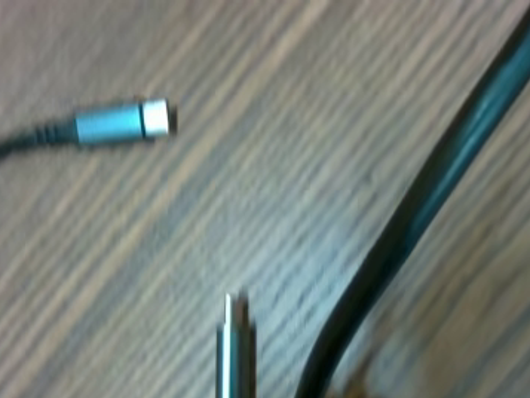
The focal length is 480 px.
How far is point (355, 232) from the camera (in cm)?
12.4
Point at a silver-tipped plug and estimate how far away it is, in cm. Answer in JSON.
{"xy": [236, 363], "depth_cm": 12.5}
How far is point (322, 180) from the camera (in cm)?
12.8
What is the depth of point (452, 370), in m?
0.116
